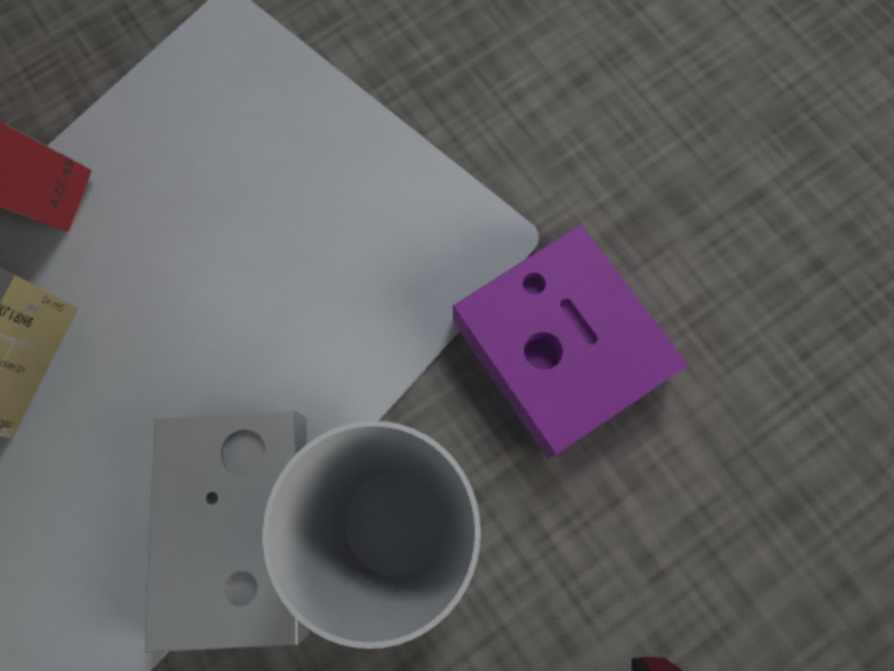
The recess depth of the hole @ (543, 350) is 1.2 centimetres.
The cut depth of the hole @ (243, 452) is 0.4 centimetres.
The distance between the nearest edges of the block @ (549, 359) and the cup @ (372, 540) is 4.1 centimetres.
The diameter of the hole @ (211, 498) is 0.5 centimetres.
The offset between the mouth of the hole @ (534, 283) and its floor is 0.7 centimetres.
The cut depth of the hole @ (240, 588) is 0.6 centimetres.
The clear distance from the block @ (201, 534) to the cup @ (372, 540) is 1.0 centimetres.
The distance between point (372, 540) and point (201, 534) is 6.9 centimetres.
